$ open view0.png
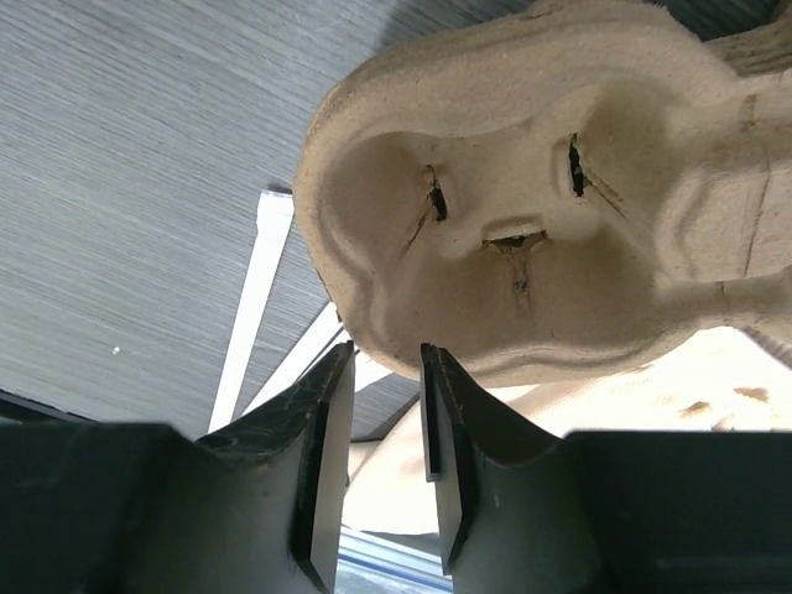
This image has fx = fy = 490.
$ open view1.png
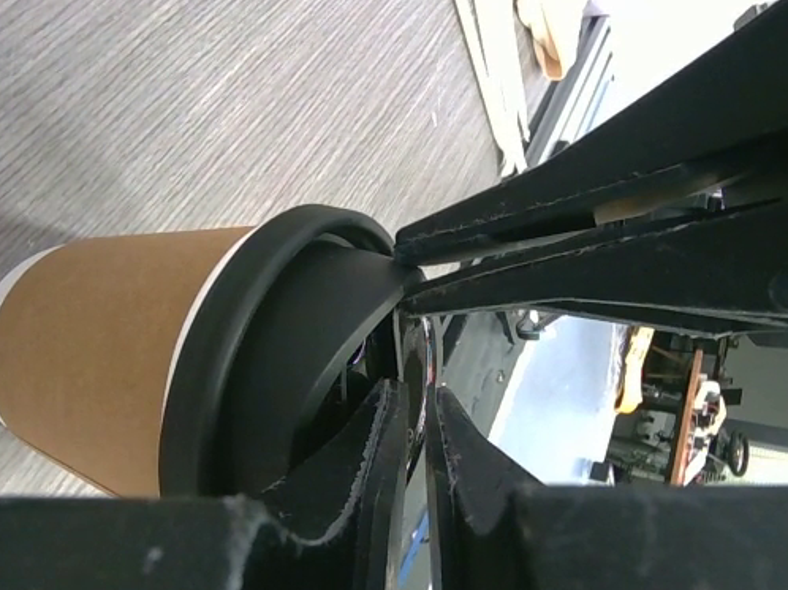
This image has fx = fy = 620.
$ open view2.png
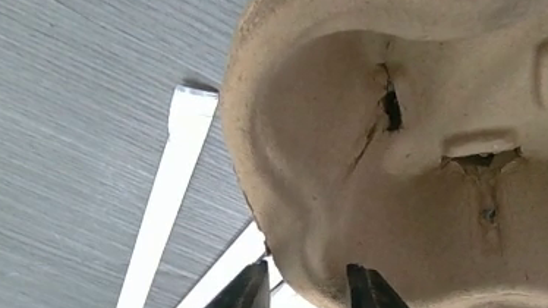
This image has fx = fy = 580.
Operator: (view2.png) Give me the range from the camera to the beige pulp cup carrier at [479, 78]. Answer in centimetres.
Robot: 14.2 centimeters
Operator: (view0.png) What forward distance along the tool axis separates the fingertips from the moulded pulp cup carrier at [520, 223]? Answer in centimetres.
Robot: 4.0 centimeters
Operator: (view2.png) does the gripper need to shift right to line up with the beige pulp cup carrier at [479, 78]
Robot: Yes
